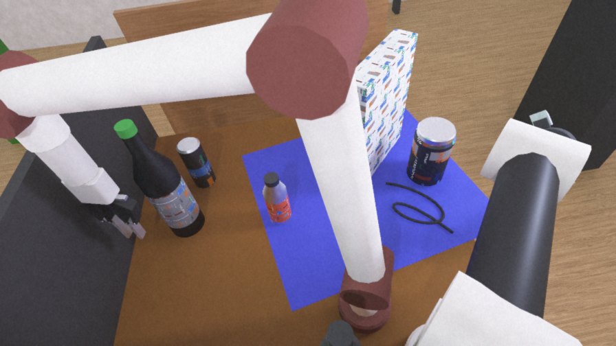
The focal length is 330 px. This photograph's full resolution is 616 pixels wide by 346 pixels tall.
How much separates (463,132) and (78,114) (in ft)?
6.991

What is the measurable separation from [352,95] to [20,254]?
49.1 cm

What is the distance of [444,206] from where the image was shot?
2.439 feet

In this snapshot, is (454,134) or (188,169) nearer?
(454,134)

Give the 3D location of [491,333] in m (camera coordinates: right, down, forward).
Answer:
(0.145, 0.126, 0.262)

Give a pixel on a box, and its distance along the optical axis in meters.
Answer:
[384, 93], 0.652 meters

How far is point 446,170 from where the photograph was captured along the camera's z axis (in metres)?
0.809

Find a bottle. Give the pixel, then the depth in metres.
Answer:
(161, 183), 0.612 metres

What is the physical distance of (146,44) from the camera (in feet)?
0.901

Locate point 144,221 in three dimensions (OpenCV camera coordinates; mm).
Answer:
(-387, 114, 785)

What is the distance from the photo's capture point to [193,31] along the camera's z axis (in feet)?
0.857

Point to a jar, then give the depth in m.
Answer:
[430,150], 0.691 m

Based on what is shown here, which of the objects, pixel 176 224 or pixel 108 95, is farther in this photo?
pixel 176 224

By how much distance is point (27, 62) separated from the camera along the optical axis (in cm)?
38.6

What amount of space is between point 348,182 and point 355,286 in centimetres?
21.8

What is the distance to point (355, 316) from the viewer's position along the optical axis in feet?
1.883

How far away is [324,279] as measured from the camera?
0.656 meters

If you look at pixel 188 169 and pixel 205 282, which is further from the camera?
pixel 188 169

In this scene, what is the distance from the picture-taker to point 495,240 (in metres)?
0.345

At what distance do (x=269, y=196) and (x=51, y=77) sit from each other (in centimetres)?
41.2
